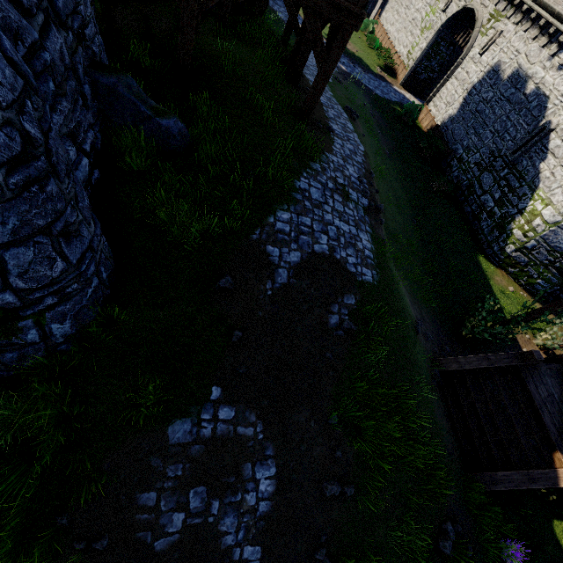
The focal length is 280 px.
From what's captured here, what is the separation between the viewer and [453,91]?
20750 millimetres

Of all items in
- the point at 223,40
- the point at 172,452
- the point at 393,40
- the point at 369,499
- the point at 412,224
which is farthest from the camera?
the point at 393,40

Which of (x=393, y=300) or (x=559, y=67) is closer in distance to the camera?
(x=393, y=300)

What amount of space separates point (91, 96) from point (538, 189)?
64.6ft

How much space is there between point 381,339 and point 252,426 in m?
3.61

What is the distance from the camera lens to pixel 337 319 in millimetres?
6645

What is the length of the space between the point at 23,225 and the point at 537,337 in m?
19.4

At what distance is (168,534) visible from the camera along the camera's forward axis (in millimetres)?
4730

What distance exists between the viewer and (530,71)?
52.9ft

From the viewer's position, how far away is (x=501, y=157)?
1686 centimetres

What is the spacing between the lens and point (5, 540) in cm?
406

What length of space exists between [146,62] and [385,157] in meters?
13.8

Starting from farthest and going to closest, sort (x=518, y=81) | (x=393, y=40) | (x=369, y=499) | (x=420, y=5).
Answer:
(x=393, y=40) > (x=420, y=5) > (x=518, y=81) > (x=369, y=499)

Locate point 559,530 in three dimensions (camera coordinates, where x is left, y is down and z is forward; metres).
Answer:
(-7.77, 6.94, 7.86)

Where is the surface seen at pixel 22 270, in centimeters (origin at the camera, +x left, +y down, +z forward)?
(319, -14, 347)

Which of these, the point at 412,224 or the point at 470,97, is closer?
the point at 412,224

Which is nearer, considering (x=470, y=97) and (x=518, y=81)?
(x=518, y=81)

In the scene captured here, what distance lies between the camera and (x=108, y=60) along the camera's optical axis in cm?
672

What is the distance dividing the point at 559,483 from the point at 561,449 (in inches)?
37.6

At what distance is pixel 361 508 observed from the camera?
5.65 m

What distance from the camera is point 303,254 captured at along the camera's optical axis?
22.4 feet

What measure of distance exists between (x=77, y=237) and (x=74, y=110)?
235 centimetres

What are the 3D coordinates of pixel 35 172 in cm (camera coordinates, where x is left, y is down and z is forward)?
(276, -122, 316)
